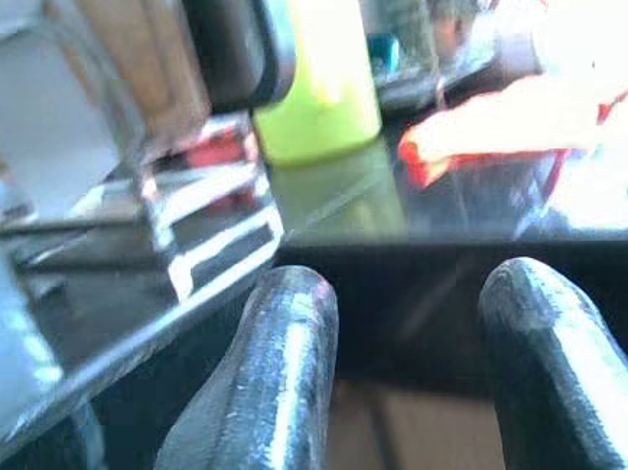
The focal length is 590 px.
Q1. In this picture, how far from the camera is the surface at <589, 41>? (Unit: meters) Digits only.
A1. 0.643

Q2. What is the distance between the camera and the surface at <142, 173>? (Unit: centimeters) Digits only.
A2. 37.5

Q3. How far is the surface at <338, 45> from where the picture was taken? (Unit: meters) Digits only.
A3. 0.537

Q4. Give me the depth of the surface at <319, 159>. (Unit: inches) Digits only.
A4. 21.9

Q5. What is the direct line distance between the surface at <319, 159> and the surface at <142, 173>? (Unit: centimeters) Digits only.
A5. 21.7

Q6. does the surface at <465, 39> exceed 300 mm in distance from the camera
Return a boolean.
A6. True

